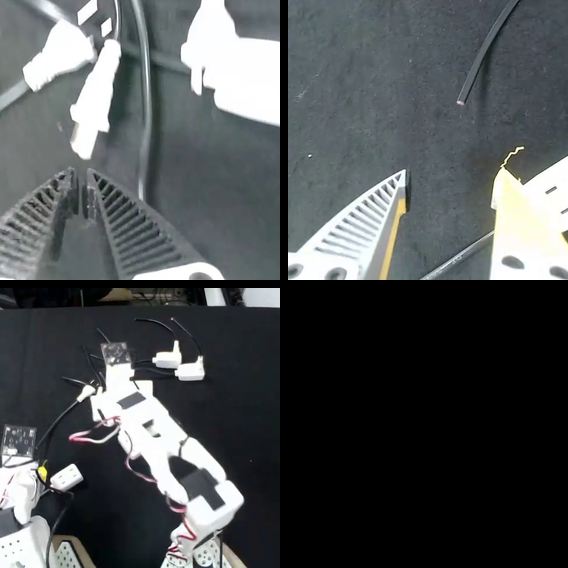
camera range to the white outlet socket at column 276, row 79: 14 cm.
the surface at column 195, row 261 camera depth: 9 cm.
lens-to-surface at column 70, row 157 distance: 17 cm.
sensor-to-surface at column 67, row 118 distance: 17 cm.
